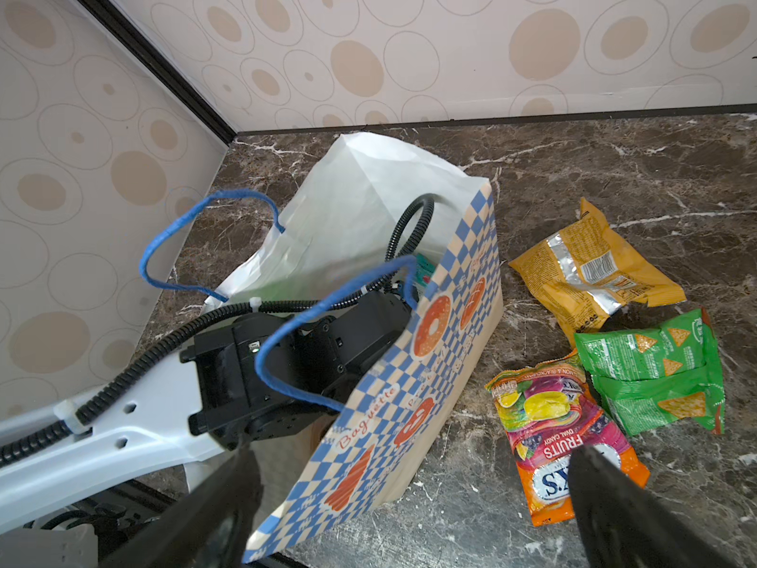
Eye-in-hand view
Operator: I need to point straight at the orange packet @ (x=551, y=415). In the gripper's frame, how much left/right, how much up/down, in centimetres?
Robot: You'd move 16.2 centimetres right and 21.1 centimetres down.
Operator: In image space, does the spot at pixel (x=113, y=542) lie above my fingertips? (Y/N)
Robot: N.
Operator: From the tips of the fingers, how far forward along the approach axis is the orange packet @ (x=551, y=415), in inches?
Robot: About 8.1 inches along the axis.
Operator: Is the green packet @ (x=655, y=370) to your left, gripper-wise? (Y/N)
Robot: N
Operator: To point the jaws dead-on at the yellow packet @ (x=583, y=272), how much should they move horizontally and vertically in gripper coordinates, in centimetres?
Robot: Go 21.9 centimetres right and 8.6 centimetres down.
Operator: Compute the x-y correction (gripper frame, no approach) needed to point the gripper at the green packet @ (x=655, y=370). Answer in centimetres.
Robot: You'd move 26.2 centimetres right and 14.6 centimetres down.
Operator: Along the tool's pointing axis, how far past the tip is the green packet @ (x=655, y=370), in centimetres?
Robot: Looks like 20.3 centimetres.
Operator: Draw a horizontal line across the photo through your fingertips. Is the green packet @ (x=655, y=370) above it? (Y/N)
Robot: Y.
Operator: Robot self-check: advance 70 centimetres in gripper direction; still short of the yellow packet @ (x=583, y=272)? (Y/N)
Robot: N
